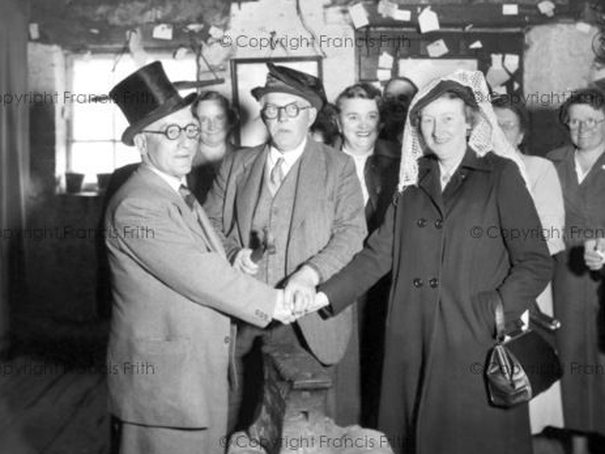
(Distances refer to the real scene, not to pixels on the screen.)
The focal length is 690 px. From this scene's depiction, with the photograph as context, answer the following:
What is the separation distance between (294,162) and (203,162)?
1517 mm

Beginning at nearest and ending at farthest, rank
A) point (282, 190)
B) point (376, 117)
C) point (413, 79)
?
point (282, 190), point (376, 117), point (413, 79)

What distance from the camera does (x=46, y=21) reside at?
6.83 m

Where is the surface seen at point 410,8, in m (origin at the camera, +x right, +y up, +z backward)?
(1.04, 2.10, -6.61)

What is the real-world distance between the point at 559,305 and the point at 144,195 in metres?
2.50

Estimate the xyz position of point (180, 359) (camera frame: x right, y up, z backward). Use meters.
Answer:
(-0.45, -0.48, -2.53)

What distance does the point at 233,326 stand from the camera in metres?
2.84

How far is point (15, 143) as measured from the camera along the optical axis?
6.75m

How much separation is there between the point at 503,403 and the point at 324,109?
8.78 ft

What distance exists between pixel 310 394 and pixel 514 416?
3.69 feet

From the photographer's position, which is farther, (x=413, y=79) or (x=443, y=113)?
(x=413, y=79)

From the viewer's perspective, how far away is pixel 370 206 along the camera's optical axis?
149 inches

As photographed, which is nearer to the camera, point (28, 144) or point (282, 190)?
point (282, 190)

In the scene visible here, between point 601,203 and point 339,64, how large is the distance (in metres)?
3.37

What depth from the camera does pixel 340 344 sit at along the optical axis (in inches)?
128

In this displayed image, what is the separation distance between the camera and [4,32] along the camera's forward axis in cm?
646

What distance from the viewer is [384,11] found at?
6.58 m

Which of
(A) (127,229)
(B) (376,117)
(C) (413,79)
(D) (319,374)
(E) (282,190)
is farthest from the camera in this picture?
(C) (413,79)

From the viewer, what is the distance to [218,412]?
266cm

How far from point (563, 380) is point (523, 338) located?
1.37 meters

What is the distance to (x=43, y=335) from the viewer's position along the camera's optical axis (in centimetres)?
679

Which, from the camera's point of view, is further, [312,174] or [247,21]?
[247,21]

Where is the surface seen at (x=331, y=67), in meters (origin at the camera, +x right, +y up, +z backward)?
(0.28, 1.53, -6.61)
